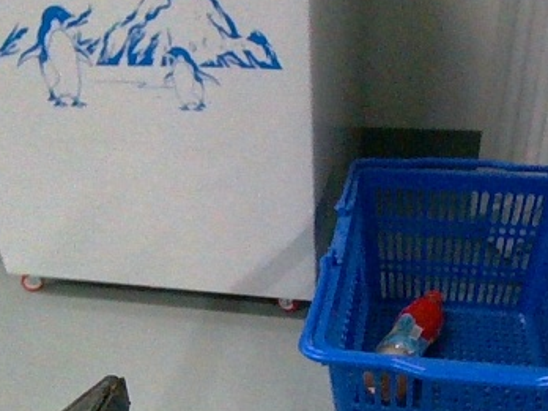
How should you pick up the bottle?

Grip it gently around its middle.

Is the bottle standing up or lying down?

The bottle is lying on its side.

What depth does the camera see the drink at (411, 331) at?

85.0 centimeters

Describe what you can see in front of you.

A blue plastic basket holding a bottle with a red top sits on a grey floor beside a white cabinet on small wheels, decorated with blue penguins and icy mountains.

